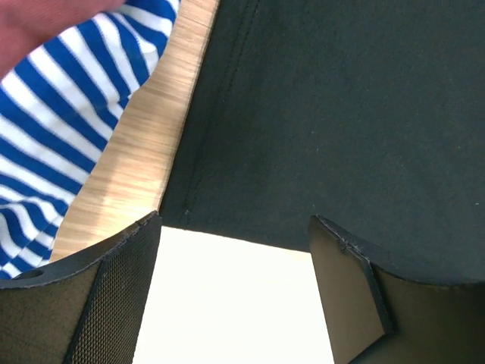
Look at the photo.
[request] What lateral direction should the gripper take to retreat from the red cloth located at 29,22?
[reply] right
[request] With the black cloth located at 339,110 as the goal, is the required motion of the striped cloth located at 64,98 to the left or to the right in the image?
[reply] right
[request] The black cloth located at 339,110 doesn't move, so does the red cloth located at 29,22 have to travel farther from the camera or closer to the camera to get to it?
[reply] farther
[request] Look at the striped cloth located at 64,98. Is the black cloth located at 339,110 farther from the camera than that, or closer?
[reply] farther
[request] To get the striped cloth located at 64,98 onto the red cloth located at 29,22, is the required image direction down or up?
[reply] up
